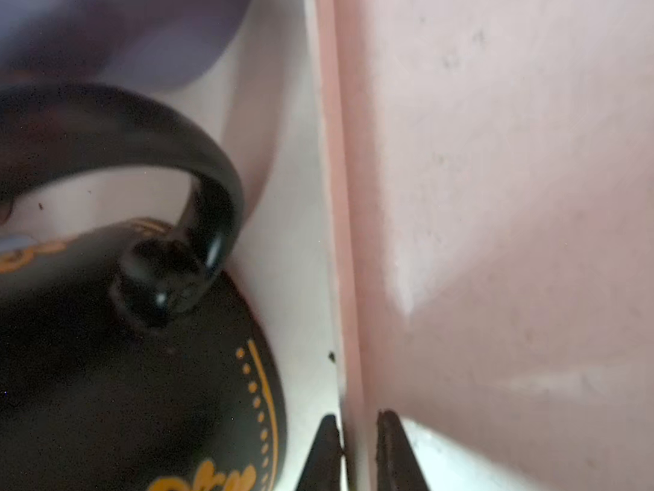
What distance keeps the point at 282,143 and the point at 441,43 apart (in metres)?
0.044

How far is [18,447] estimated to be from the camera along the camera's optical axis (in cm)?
8.0

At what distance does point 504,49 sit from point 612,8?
0.65 inches

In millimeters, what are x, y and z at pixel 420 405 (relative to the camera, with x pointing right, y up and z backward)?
(23, -35, -100)

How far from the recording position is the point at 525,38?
6.5 cm

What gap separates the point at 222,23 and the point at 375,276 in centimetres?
6.6

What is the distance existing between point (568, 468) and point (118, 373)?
0.317 ft

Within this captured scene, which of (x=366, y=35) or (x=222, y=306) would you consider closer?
(x=366, y=35)

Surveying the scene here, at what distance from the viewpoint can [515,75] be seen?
68 mm

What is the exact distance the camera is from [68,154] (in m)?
0.059

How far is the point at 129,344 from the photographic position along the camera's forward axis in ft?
0.317

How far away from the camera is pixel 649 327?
0.069 m

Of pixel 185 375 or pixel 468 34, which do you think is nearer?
pixel 468 34

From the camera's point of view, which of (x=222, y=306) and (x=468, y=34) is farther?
(x=222, y=306)

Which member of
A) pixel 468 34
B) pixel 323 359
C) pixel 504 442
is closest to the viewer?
pixel 468 34

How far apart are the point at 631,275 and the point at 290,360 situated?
0.085 meters

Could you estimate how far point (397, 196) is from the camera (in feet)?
0.286

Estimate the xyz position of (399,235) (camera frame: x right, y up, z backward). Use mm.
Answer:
(16, 2, -90)

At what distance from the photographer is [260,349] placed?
0.118 meters

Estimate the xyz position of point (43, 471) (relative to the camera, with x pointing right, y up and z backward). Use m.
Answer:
(-0.051, -0.038, -0.082)

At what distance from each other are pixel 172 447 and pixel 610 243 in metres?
0.098

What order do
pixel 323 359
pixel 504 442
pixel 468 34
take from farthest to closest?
pixel 323 359 > pixel 504 442 > pixel 468 34

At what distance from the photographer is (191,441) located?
0.100 m
